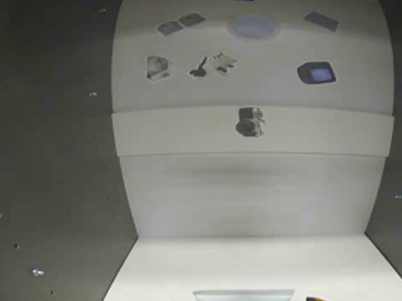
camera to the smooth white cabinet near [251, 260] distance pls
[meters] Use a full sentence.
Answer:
The range from the camera to the smooth white cabinet near [251, 260] is 0.317m.
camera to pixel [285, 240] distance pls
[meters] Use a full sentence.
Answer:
The range from the camera to pixel [285, 240] is 0.352m.
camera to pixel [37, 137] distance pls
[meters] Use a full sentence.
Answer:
The range from the camera to pixel [37, 137] is 0.209m.
